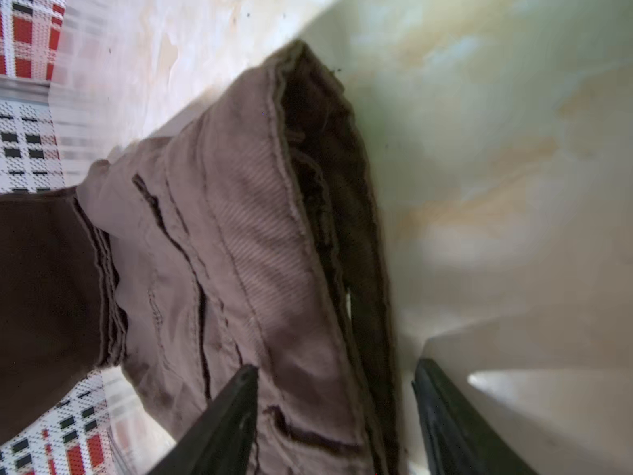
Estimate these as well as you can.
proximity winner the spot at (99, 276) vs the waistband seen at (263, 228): the waistband seen at (263, 228)
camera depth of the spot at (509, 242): 3 inches
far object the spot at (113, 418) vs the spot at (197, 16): the spot at (113, 418)
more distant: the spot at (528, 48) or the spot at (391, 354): the spot at (391, 354)
